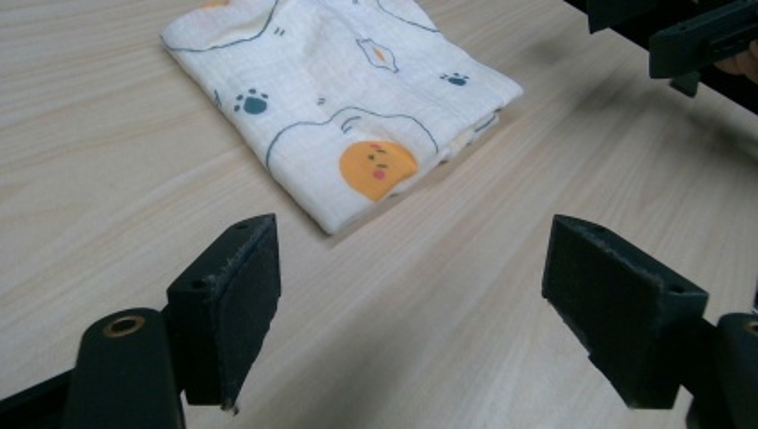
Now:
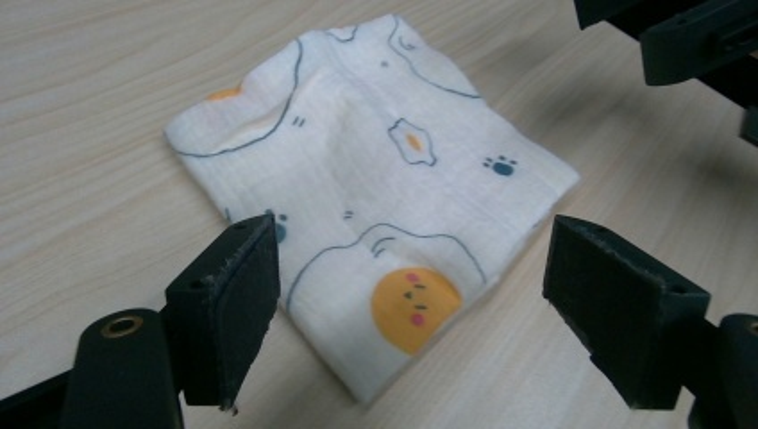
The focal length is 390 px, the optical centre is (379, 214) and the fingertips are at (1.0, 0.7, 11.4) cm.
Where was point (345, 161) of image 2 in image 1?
[319, 60]
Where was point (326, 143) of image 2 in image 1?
[303, 49]
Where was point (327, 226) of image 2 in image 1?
[303, 107]
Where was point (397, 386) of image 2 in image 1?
[362, 231]
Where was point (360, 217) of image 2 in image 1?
[331, 102]
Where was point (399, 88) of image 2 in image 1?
[368, 20]
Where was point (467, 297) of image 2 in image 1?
[422, 163]
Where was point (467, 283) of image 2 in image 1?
[422, 150]
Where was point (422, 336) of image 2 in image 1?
[383, 187]
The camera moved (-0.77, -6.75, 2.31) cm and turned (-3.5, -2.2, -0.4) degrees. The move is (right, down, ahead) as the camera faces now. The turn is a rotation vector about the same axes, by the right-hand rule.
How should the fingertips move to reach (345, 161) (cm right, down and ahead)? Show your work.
Match in image 1: (319, 60)
Lens distortion: small
Corrected for the turn = (319, 60) rotated by (3.5, 2.2, 0.4) degrees = (334, 32)
Parallax in y = 32 - 161 = -129 px
Pixels from centre = 32 - 214 = -182 px
Depth = (focal length · move down - pixels from centre · move ahead) / parallax = (390 · (-6.75) - (-182) · 2.31) / (-129) = (-2632.5 - (-420.42)) / (-129) = -2212.08 / (-129) = 17.1 cm
Right of the camera = (x - centre x) · depth / focal length = (345 - 379) · 17.1 / 390 = -1.5 cm
Down from the camera = (y - centre y) · depth / focal length = (161 - 214) · 17.1 / 390 = -2.3 cm
Offset = (right, down, depth) - fingertips = (-1.5, -2.3, 17.1) - (1.0, 0.7, 11.4) = (-2.5, -3.0, 5.7) cm
Would closing now pinch that exact spot? no
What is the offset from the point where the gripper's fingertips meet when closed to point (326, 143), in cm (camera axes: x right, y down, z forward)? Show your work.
Match in image 1: (303, 49)
Lens distortion: small
Corrected for the turn = (303, 49) rotated by (3.5, 2.2, 0.4) degrees = (318, 21)
Parallax in y = 21 - 143 = -122 px
Pixels from centre = 21 - 214 = -193 px
Depth = (focal length · move down - pixels from centre · move ahead) / parallax = (390 · (-6.75) - (-193) · 2.31) / (-122) = (-2632.5 - (-445.83)) / (-122) = -2186.67 / (-122) = 17.9 cm
Right of the camera = (x - centre x) · depth / focal length = (326 - 379) · 17.9 / 390 = -2.4 cm
Down from the camera = (y - centre y) · depth / focal length = (143 - 214) · 17.9 / 390 = -3.3 cm
Offset = (right, down, depth) - fingertips = (-2.4, -3.3, 17.9) - (1.0, 0.7, 11.4) = (-3.4, -4.0, 6.5) cm
Would closing now pinch that exact spot? no
